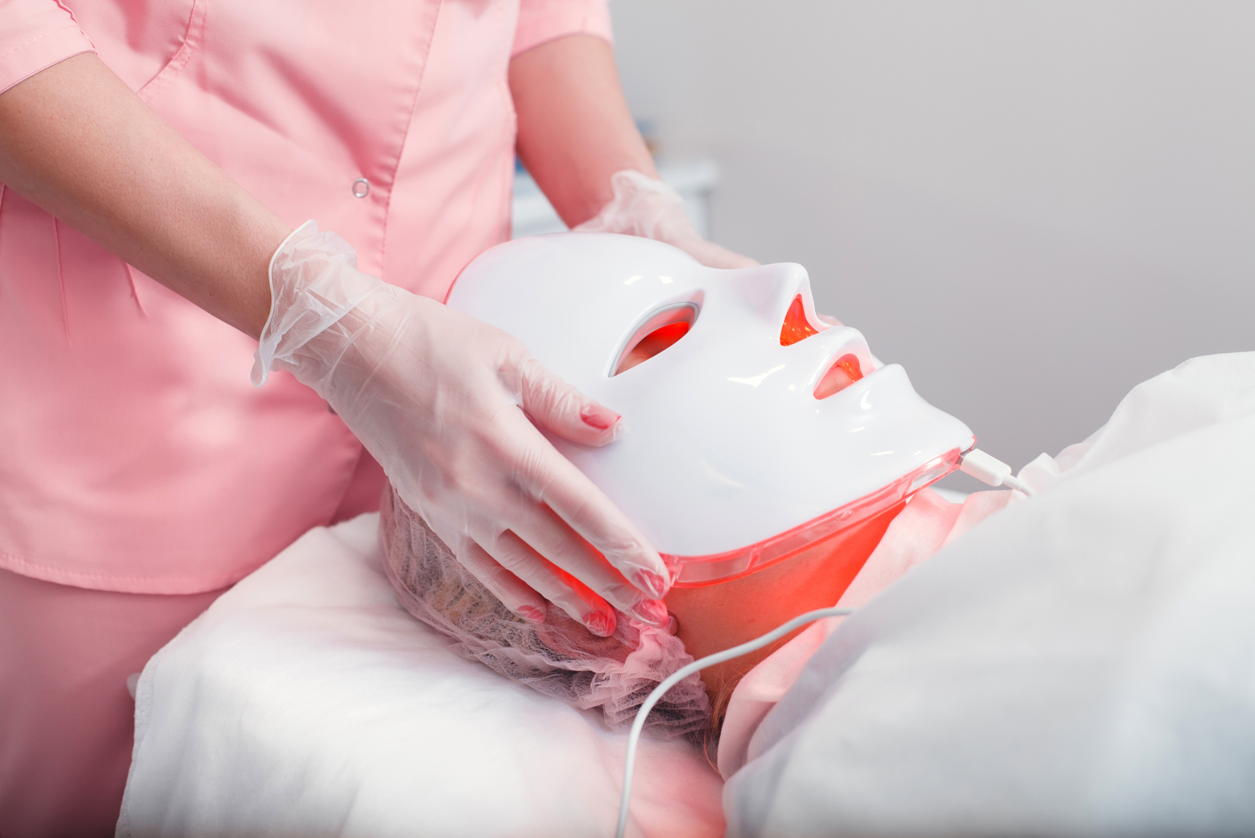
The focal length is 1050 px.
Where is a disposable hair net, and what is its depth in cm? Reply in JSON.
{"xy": [544, 643], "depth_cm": 48.7}
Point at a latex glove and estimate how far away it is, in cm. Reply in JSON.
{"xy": [463, 432], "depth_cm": 43.7}
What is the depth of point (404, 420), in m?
0.45
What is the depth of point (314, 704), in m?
0.45
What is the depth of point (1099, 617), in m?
0.34
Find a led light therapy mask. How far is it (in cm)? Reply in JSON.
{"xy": [714, 395], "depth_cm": 43.5}
